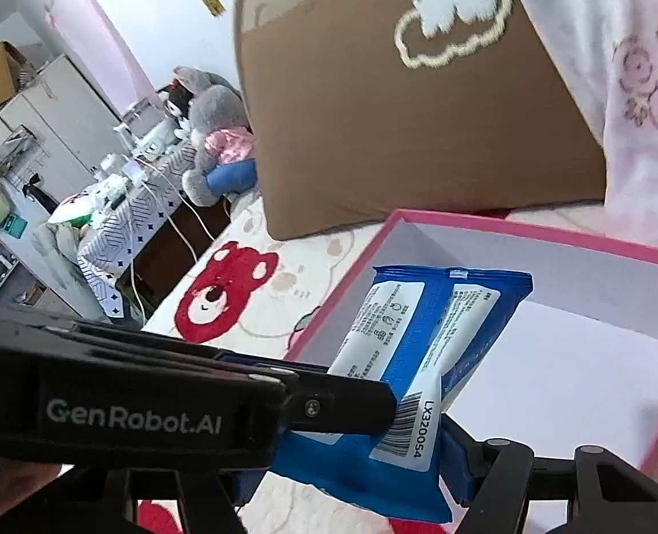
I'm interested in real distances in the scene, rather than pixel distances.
Straight-line distance, pixel (624, 110) to pixel (642, 151)?
A straight line from pixel (624, 110) to pixel (642, 151) would be 33 mm long.
Straight-line distance, pixel (507, 199) to pixel (378, 33)?
A straight line from pixel (507, 199) to pixel (378, 33) would be 245 mm long.
Straight-line distance, pixel (78, 458) to pixel (69, 205)?
A straight line from pixel (78, 458) to pixel (69, 205) would be 1742 mm long.
Who's farther from the camera here, pixel (385, 181) or pixel (642, 151)?
Of pixel (385, 181) and pixel (642, 151), the one farther from the camera is pixel (385, 181).
Distance of pixel (624, 110) from the lens?
The image puts pixel (624, 110) at a depth of 240 mm.
Identify whichever of pixel (78, 458) and pixel (378, 33) lies farther from the camera.
Seen from the camera, of pixel (78, 458) and pixel (378, 33) the further one is pixel (378, 33).
